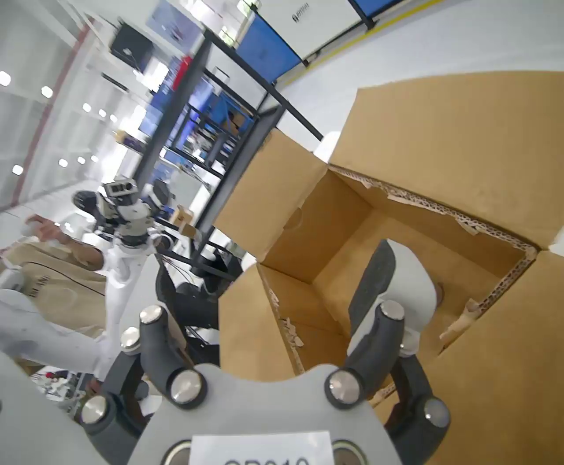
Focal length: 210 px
### What is the depth value of the spot at (320, 258)? Roughly is fine. Tell me briefly.
That's 48 centimetres.

### Tell me the distance from the viewpoint to the spot at (129, 256). Roughly is fine. Tell me briefly.
It's about 50 centimetres away.

### So how far away from us is the spot at (275, 228) in this picture? Roughly is fine. Tell me briefly.
It's about 43 centimetres away.

### Range to the spot at (220, 198)? Roughly is fine. Tell me briefly.
The spot at (220, 198) sits about 94 centimetres away.

### Next: the spot at (157, 292) or the spot at (391, 100), which is closer to the camera? Tell me briefly.
The spot at (157, 292) is closest.

### The spot at (251, 400) — depth? Roughly is fine. Tell me briefly.
About 6 centimetres from the camera.

### What distance is there between the spot at (251, 400) and the spot at (157, 292)? Roughly is fine. Tell me briefly.
They're about 6 centimetres apart.

